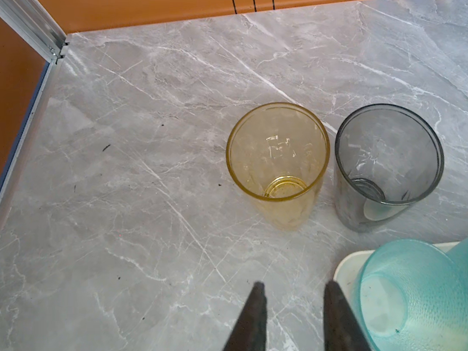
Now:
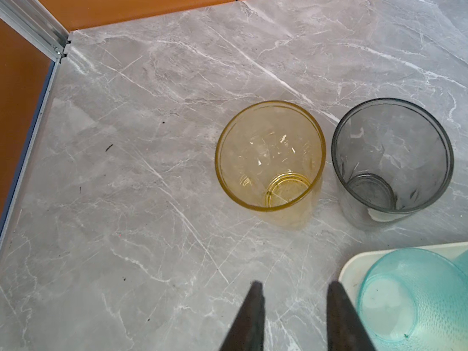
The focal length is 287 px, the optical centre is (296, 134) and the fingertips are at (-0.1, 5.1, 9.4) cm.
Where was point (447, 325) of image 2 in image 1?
[437, 315]
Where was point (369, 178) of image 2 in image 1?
[362, 183]
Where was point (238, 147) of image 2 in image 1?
[246, 144]
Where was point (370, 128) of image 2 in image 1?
[366, 135]
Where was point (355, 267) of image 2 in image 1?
[349, 265]
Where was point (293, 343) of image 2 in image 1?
[288, 339]
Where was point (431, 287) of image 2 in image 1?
[421, 280]
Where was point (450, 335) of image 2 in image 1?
[440, 323]
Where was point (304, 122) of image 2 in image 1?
[309, 124]
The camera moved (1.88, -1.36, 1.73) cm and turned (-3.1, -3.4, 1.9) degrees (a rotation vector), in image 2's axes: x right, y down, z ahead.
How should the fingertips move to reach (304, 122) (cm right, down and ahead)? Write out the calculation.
Same point in image 1: (309, 124)
Lens distortion: small
Corrected for the turn = (309, 124) rotated by (3.1, 3.4, -1.9) degrees = (326, 108)
Parallax in x = 326 - 304 = 22 px
Pixels from centre = 326 - 296 = 30 px
Depth = (focal length × move right - pixels from centre × move ahead) / parallax = (287 × 1.88 - 30 × 1.73) / 22 = (539.56 - 51.9) / 22 = 487.66 / 22 = 22.2 cm
Right of the camera = (x - centre x) × depth / focal length = (304 - 296) × 22.2 / 287 = 0.6 cm
Down from the camera = (y - centre y) × depth / focal length = (122 - 134) × 22.2 / 287 = -0.9 cm
From the fingertips = (right, down, depth) - fingertips = (0.6, -0.9, 22.2) - (-0.1, 5.1, 9.4) = (0.7, -6.0, 12.8) cm
Is that point where the fingertips would close? no
